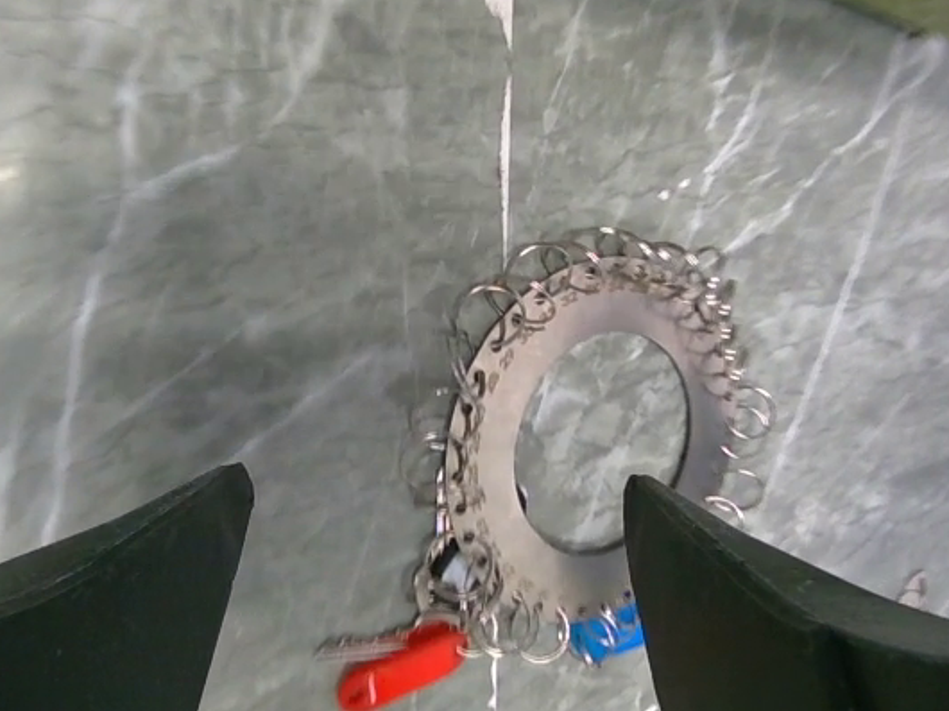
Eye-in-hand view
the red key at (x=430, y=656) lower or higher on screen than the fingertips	lower
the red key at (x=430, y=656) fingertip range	12.0 centimeters
